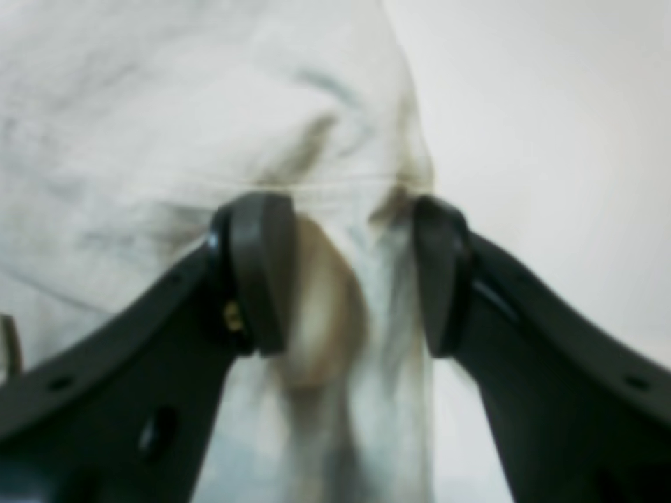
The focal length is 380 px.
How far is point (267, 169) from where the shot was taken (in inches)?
4.49

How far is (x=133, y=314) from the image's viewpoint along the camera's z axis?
0.073 metres

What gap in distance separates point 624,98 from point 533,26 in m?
0.036

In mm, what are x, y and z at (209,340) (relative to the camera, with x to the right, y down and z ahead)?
(-28, 20, 86)

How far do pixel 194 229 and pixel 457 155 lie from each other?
8.4 cm

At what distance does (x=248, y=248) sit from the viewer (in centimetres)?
8.4

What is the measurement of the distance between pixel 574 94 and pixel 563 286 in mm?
60

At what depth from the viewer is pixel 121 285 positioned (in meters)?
0.121

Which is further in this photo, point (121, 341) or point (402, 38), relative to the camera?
point (402, 38)

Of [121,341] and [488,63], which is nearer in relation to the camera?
[121,341]

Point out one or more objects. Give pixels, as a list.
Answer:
- t-shirt (80, 125)

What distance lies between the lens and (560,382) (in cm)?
5.9

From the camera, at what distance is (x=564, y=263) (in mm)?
116

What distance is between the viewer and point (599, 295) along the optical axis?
115 millimetres

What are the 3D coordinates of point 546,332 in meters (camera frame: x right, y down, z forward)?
(0.035, 0.014, 0.062)

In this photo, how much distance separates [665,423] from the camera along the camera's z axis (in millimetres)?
42

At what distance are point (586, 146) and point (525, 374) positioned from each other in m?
0.085
